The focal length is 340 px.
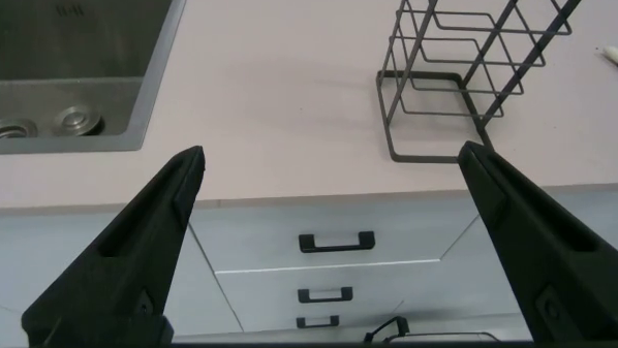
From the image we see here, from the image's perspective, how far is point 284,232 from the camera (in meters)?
0.428

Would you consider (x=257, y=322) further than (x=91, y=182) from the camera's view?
Yes

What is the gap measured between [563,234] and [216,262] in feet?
1.565

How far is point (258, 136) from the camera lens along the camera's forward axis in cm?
40.6

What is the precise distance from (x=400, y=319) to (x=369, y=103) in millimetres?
616

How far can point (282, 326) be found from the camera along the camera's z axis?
85.3 centimetres

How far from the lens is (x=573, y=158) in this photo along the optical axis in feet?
1.320

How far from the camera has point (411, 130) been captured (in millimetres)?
422

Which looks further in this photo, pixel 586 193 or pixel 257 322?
pixel 257 322

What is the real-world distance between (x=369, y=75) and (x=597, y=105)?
1.060ft

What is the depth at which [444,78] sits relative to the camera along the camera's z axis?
488mm

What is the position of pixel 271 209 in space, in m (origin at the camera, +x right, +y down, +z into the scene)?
(-0.041, 0.038, 0.369)

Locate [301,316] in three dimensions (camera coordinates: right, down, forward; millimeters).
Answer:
(-18, 331, 781)

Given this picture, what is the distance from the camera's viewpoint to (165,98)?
1.424 ft

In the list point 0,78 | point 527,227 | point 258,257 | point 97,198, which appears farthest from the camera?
point 0,78

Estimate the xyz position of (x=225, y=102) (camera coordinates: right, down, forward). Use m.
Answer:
(-0.107, -0.092, 0.435)

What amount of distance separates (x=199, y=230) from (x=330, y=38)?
349 mm

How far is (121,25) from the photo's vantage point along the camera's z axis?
0.637 meters

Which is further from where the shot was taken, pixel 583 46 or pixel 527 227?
pixel 583 46

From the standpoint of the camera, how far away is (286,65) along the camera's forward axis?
1.589ft

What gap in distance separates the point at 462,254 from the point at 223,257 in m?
0.380

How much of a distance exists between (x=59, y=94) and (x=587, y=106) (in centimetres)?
93.5

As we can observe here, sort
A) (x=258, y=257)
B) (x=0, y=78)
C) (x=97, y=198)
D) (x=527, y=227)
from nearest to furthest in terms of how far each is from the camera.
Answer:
(x=527, y=227) < (x=97, y=198) < (x=258, y=257) < (x=0, y=78)
